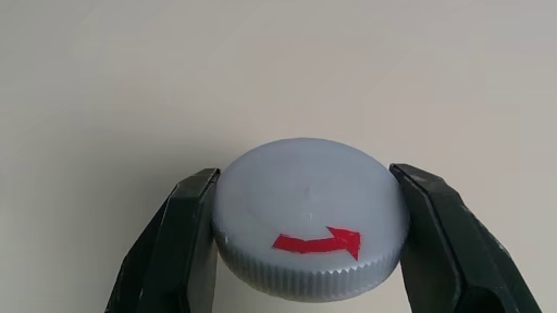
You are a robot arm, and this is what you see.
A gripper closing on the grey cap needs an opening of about 0.049 meters.
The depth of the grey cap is 0.105 meters.
